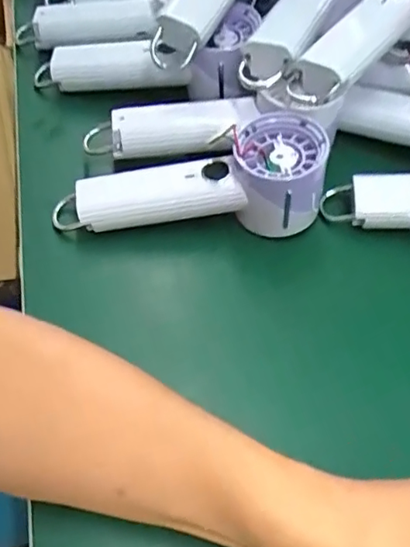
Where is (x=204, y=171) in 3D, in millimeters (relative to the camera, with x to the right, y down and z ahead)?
(-1, -70, 388)

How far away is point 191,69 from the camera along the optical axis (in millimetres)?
439

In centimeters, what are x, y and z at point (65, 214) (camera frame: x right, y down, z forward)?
(-10.6, -4.4, 41.2)

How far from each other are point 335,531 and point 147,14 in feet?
1.58

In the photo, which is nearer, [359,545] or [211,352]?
[359,545]

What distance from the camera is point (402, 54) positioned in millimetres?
468

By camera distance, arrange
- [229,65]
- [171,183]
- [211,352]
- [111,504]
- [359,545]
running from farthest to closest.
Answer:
[211,352], [229,65], [171,183], [111,504], [359,545]

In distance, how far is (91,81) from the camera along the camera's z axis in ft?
1.56

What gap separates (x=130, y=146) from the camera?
424 millimetres

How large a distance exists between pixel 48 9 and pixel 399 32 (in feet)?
0.97

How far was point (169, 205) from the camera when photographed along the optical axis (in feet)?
1.27

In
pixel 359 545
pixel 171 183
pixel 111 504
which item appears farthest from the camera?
pixel 171 183

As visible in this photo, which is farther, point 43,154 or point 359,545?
point 43,154

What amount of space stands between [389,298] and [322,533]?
275 mm

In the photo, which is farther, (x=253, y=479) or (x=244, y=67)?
(x=244, y=67)

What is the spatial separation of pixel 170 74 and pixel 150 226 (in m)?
0.13

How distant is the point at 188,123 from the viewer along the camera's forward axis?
0.42 m

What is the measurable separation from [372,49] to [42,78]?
269 mm

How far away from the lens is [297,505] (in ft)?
0.71

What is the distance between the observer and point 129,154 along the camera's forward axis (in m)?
0.42

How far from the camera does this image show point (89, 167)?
436mm

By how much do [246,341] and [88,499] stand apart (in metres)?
0.25

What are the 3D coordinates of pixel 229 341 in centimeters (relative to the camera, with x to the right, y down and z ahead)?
(2.2, 6.2, 48.3)
